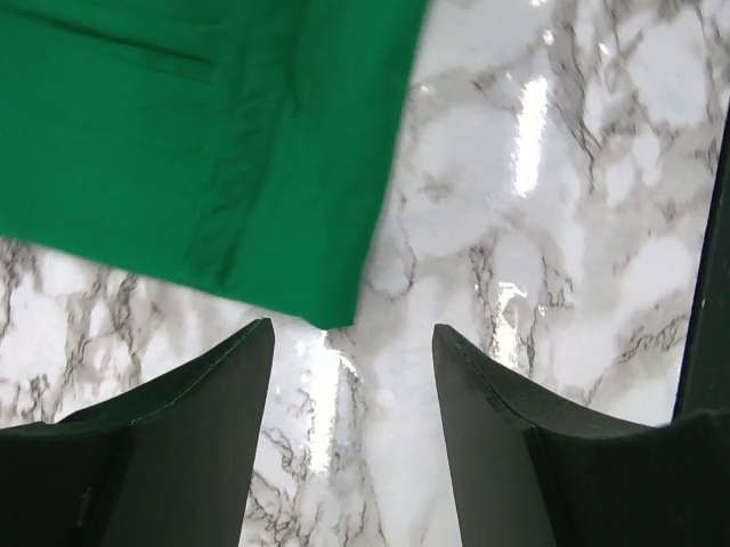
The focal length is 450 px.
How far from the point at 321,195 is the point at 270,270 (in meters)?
0.048

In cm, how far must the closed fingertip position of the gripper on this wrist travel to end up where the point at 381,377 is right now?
10.2

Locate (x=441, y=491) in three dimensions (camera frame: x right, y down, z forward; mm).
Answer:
(41, 118, 246)

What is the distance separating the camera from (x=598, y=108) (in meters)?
0.228

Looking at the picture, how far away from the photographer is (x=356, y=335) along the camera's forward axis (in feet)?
0.800

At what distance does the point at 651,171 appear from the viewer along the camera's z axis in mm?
228

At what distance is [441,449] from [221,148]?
19.7 centimetres

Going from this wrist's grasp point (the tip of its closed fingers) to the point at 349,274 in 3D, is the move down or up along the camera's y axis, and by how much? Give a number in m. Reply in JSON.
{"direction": "up", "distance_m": 0.021}

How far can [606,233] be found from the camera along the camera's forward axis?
0.761 feet

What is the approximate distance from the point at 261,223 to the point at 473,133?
0.120 metres

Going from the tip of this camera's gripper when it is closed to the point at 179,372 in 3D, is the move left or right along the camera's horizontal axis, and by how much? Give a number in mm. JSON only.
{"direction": "left", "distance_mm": 36}

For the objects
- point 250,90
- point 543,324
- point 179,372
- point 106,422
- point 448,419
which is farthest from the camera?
point 543,324

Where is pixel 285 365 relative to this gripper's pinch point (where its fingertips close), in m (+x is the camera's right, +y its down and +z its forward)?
(-0.039, 0.029, 0.098)

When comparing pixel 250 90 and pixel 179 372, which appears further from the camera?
pixel 250 90

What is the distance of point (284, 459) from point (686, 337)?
22.6cm

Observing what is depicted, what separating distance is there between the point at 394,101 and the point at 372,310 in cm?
10.7

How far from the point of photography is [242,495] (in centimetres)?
11.7

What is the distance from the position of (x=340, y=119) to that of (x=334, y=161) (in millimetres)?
20

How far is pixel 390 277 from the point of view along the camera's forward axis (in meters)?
0.241

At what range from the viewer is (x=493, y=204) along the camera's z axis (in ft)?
0.770

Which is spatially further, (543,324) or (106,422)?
(543,324)

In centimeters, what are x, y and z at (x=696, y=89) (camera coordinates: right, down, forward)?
(16.7, -9.6, 22.5)

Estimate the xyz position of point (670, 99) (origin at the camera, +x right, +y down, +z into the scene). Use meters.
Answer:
(0.154, -0.092, 0.226)

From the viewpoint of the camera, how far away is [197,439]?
0.087 metres

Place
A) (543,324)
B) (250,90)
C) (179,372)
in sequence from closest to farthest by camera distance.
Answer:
(179,372) → (250,90) → (543,324)

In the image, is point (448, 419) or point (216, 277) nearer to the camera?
point (448, 419)

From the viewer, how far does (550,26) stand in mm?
228
